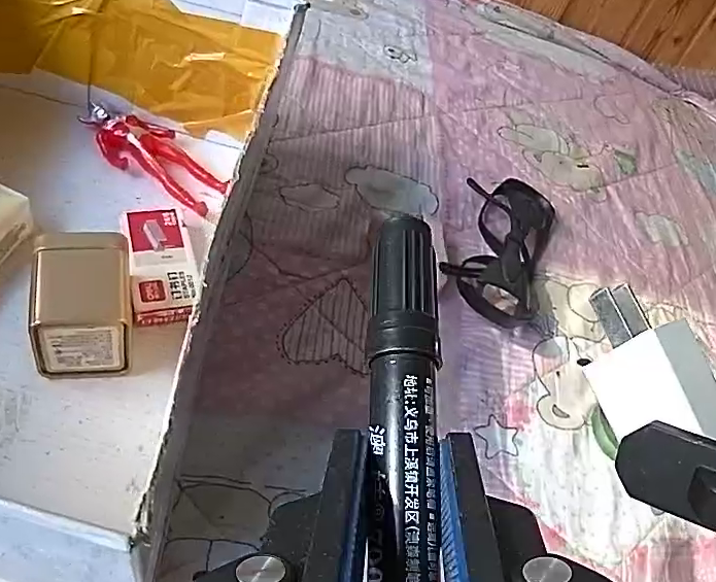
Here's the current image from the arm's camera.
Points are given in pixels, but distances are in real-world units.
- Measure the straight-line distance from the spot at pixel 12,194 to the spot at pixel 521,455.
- approx. 12 in
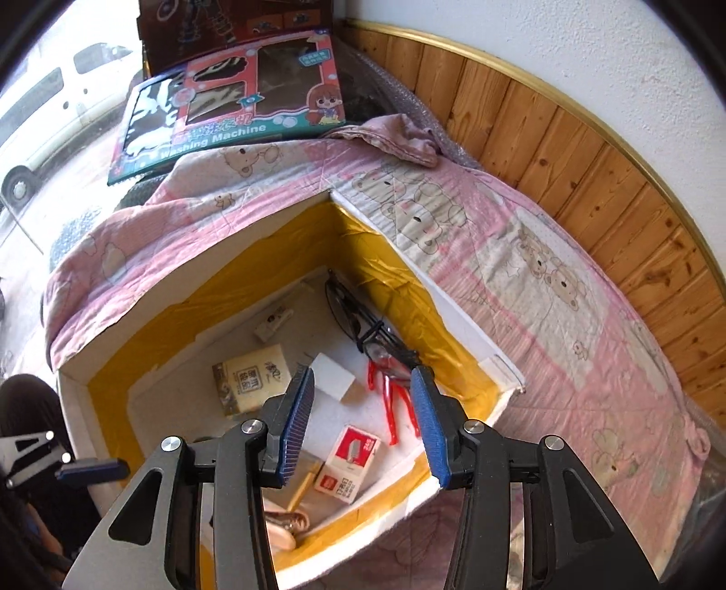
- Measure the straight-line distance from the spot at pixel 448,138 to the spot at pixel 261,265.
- approx. 18 in
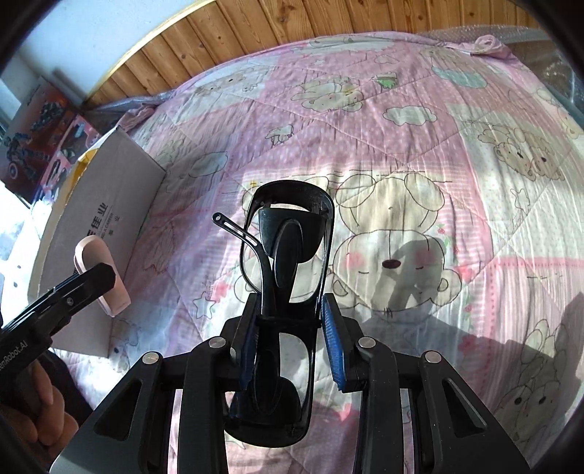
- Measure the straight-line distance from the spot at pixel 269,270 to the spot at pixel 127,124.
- approx. 28 in
